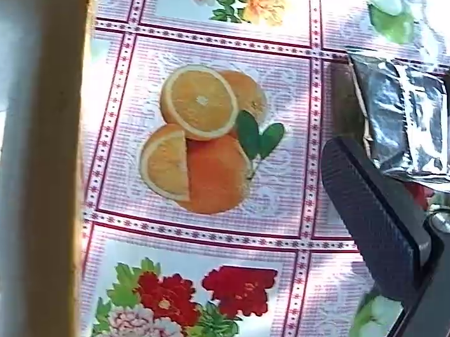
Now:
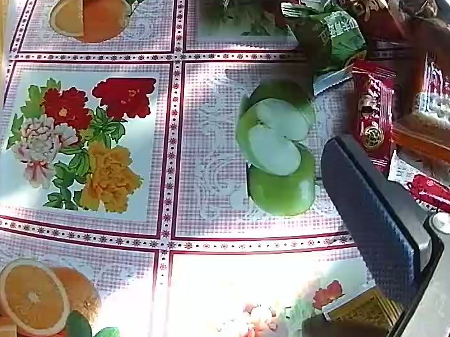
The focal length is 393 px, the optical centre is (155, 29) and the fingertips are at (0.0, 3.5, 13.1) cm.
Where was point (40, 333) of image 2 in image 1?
out of view
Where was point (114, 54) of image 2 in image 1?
[230, 234]
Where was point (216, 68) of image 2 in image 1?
[343, 260]
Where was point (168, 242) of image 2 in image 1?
out of view
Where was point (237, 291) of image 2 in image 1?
out of view
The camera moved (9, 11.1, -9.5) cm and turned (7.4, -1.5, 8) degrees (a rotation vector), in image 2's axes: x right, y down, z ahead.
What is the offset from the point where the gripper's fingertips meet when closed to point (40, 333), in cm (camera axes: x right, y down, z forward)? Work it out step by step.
Match in image 1: out of view, so can't triangulate
Depth: about 15.8 cm
Right of the camera: about -6.2 cm
Down from the camera: about 16.5 cm
From the fingertips = (right, down, depth) - fingertips = (-6.2, 16.5, 15.8) - (0.0, 3.5, 13.1) = (-6.2, 13.0, 2.7) cm
Would closing now pinch that exact spot? no
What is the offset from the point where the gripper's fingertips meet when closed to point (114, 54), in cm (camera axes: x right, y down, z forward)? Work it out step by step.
Match in image 1: (230, 234)
Lens distortion: too large to triangulate
Depth: about 26.7 cm
Right of the camera = (x - centre x) * depth / focal length = (114 - 155) * 26.7 / 393 = -2.8 cm
Down from the camera = (y - centre y) * depth / focal length = (54 - 29) * 26.7 / 393 = 1.7 cm
From the fingertips = (right, down, depth) - fingertips = (-2.8, 1.7, 26.7) - (0.0, 3.5, 13.1) = (-2.8, -1.8, 13.6) cm
Would closing now pinch that exact spot? no
